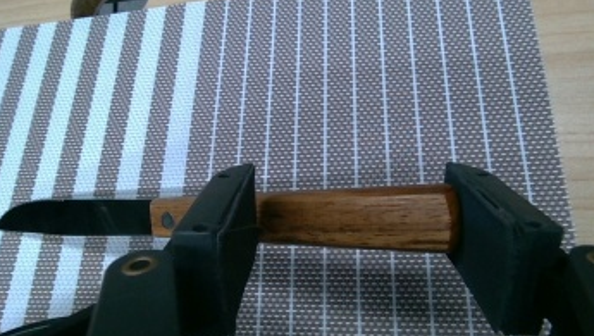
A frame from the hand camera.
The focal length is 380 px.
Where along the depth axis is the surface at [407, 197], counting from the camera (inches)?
It's about 3.5 inches away.
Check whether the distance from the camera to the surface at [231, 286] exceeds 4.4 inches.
No.
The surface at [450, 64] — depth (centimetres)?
15.4 centimetres.
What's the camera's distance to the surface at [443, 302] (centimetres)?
Roughly 12.9 centimetres from the viewpoint.
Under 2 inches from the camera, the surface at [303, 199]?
No.
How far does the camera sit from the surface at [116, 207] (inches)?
The depth is 6.1 inches.
